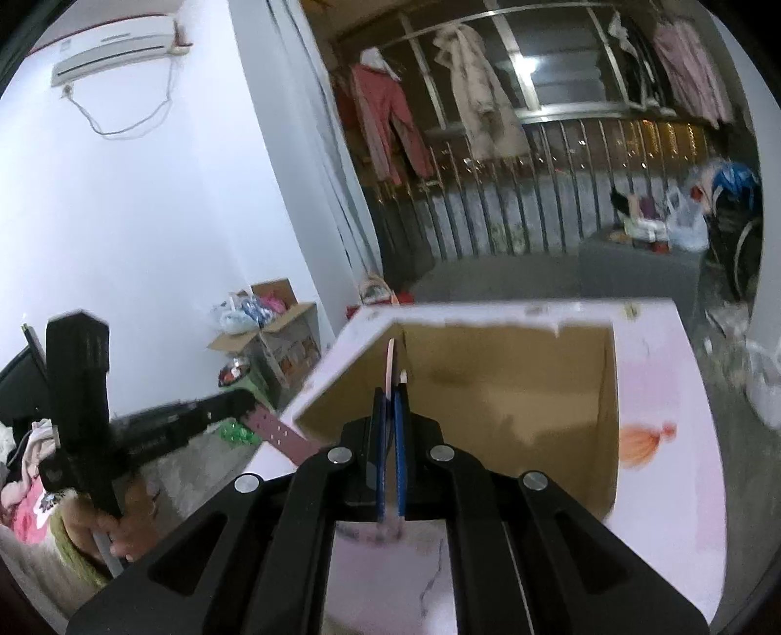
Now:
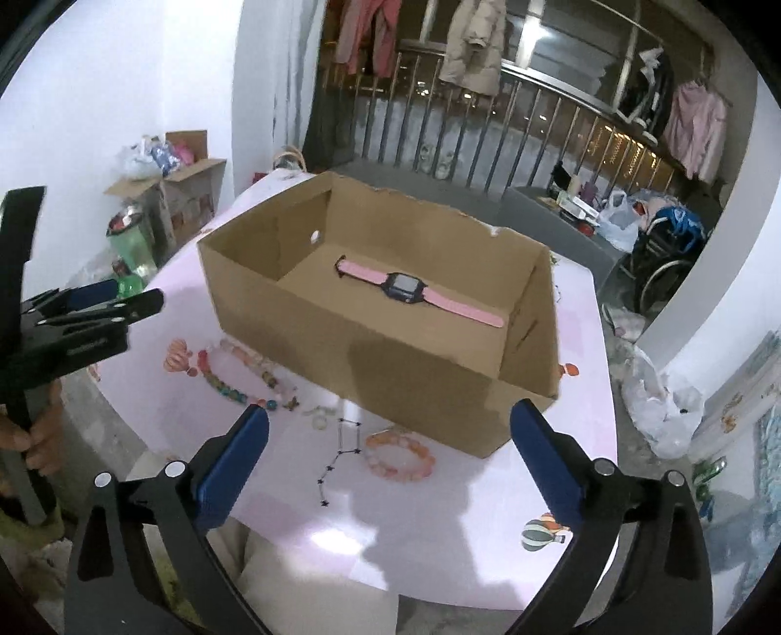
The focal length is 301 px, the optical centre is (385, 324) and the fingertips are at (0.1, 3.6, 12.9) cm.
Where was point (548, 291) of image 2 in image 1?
[613, 377]
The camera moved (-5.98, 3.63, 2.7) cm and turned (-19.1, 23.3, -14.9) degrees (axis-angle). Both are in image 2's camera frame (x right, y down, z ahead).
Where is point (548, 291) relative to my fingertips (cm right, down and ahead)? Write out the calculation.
Same point in image 1: (613, 377)
Lens distortion: too large to triangulate
Estimated depth ≈ 25.0 cm
Right of the camera ≈ 15.2 cm
Down from the camera ≈ -3.0 cm
Offset = (right, down, depth) - fingertips = (15.2, -3.0, 25.0) - (0.1, 3.6, 12.9) = (15.1, -6.6, 12.1) cm
Between the fingers? no
